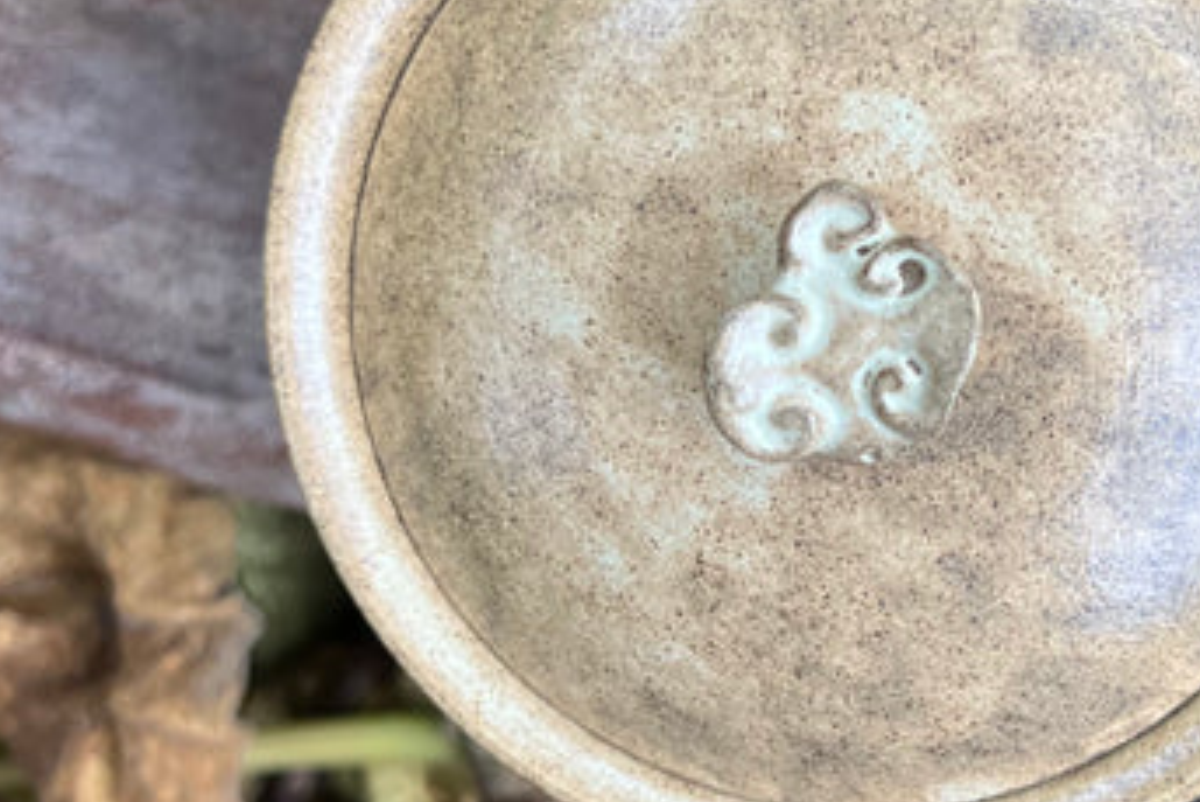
> Quick check: width of the lid knob at (x=844, y=341)?
Somewhere near 22 mm.
> what's the real distance the lid knob at (x=844, y=341) to the sand coloured ceramic lid at (x=869, y=281)
My estimate is 5 mm.
